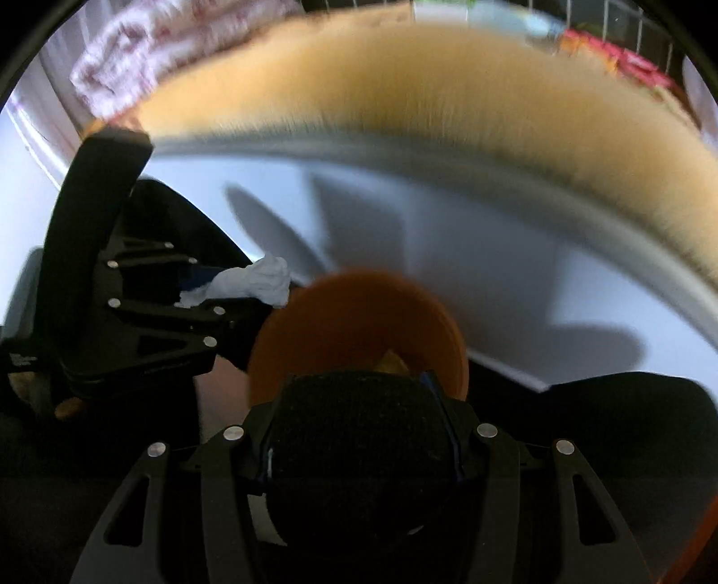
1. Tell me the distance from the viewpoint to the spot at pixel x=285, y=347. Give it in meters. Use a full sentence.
Looking through the camera, the spot at pixel x=285, y=347 is about 0.346 m away.
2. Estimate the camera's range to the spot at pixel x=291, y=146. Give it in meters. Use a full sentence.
Along the camera's viewing axis, the spot at pixel x=291, y=146 is 0.169 m out.
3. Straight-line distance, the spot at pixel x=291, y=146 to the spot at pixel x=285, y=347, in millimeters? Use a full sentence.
In the real scene, the spot at pixel x=291, y=146 and the spot at pixel x=285, y=347 are separated by 247 mm, point to point.
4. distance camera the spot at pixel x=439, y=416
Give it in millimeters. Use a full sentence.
Measured from the camera, the spot at pixel x=439, y=416 is 85 mm away.
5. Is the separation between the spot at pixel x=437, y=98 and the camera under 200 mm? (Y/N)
Y
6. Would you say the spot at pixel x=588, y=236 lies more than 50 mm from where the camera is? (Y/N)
Y
